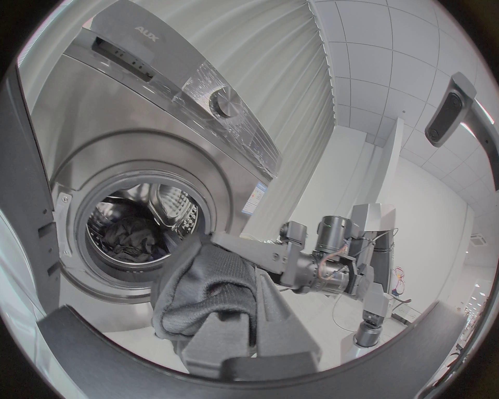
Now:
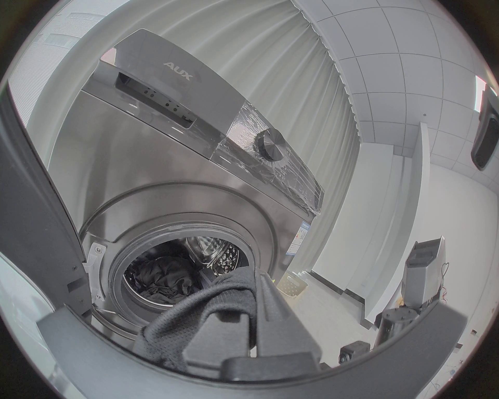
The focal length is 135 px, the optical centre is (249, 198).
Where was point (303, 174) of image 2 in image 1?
[260, 136]
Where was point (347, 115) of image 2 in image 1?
[325, 96]
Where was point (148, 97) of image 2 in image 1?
[118, 57]
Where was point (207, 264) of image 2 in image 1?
[172, 227]
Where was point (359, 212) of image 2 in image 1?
[324, 189]
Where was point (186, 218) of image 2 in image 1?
[143, 165]
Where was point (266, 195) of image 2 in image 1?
[219, 149]
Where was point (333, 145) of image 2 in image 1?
[306, 122]
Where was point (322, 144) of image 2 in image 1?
[294, 119]
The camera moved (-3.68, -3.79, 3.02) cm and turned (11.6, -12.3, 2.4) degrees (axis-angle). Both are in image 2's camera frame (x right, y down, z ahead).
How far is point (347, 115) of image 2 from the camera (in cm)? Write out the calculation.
Match in image 1: (325, 96)
Lens distortion: too large to triangulate
Depth by eye ≈ 160.9 cm
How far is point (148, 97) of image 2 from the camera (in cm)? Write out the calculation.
Match in image 1: (118, 57)
Lens distortion: too large to triangulate
Depth by eye ≈ 11.7 cm
